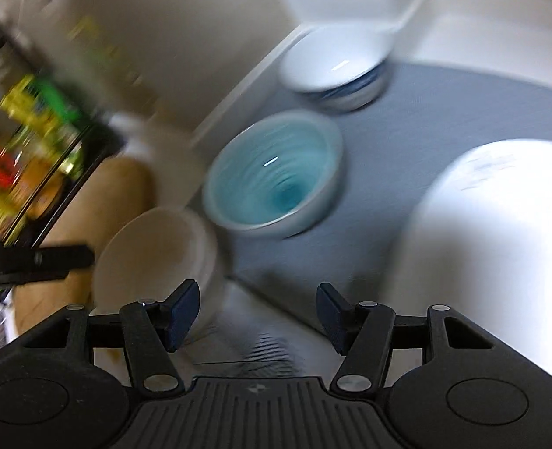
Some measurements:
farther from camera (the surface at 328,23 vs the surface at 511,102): the surface at 328,23
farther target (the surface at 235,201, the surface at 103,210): the surface at 103,210
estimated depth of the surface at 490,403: 47 mm
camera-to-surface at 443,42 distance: 325 mm
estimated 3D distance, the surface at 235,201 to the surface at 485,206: 207 mm
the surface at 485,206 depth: 174 mm
